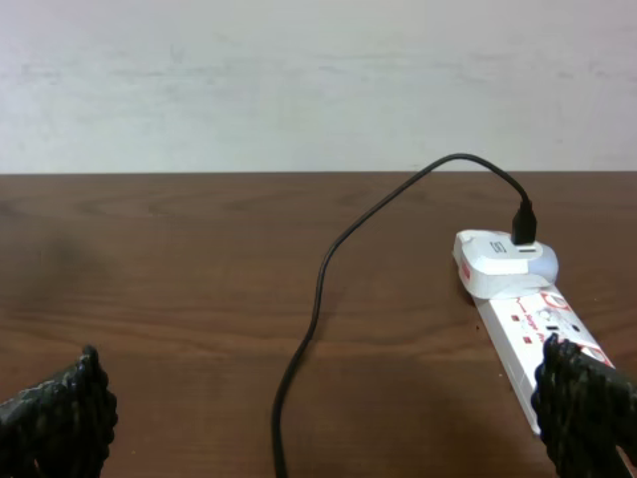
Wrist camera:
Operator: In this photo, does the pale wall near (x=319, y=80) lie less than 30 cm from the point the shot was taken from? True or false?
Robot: false
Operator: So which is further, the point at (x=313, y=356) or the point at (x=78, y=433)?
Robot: the point at (x=313, y=356)
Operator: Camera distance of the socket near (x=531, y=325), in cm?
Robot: 29.7 cm
